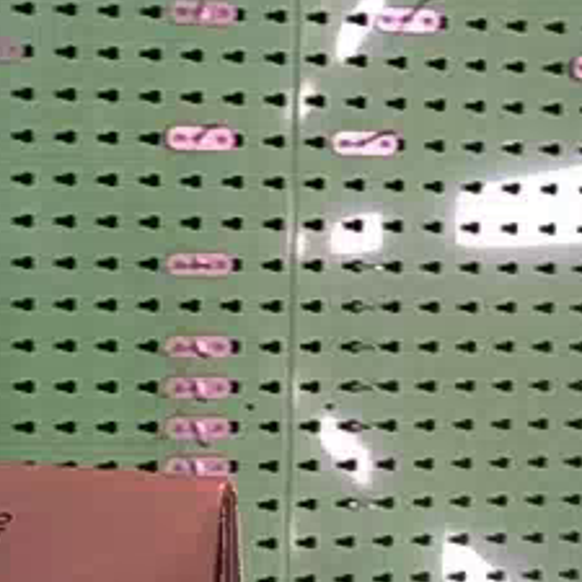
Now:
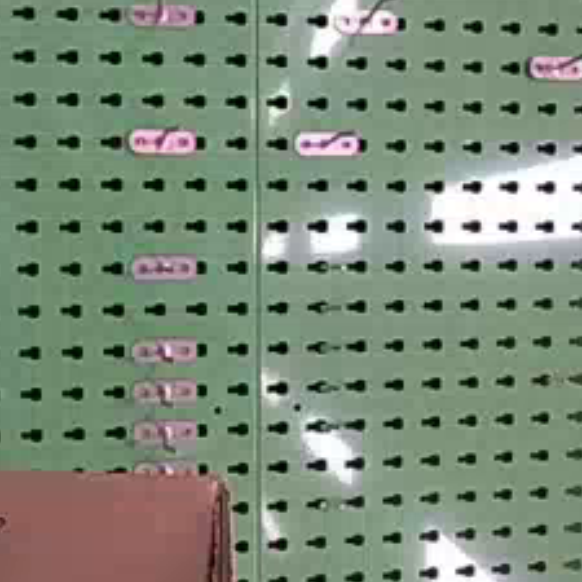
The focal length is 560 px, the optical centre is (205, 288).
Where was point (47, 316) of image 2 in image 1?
[83, 310]
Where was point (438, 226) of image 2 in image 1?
[475, 227]
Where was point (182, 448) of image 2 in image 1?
[213, 444]
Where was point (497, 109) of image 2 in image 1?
[539, 110]
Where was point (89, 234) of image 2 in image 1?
[125, 229]
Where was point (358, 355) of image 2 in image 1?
[391, 355]
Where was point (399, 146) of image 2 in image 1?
[438, 146]
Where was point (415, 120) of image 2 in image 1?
[455, 120]
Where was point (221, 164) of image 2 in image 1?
[258, 161]
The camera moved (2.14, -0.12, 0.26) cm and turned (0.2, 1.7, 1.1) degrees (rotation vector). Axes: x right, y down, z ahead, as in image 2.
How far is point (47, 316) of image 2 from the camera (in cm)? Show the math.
Match in image 1: (83, 310)
Lens distortion: small
With the camera's turn undone = (83, 310) rotated by (-0.2, -1.7, -1.1) degrees = (66, 315)
Parallax in x = 66 - 47 = 19 px
Pixels from centre = 66 - 205 = -139 px
Depth = (focal length × move right - pixels from centre × move ahead) / parallax = (560 × 2.14 - (-139) × 0.26) / 19 = (1198.4 - (-36.14)) / 19 = 1234.54 / 19 = 65.0 cm
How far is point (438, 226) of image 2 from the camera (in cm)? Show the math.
Match in image 1: (475, 227)
Lens distortion: small
With the camera's turn undone = (475, 227) rotated by (-0.2, -1.7, -1.1) degrees = (454, 225)
Parallax in x = 454 - 438 = 16 px
Pixels from centre = 454 - 205 = 249 px
Depth = (focal length × move right - pixels from centre × move ahead) / parallax = (560 × 2.14 - 249 × 0.26) / 16 = (1198.4 - 64.74) / 16 = 1133.66 / 16 = 70.9 cm
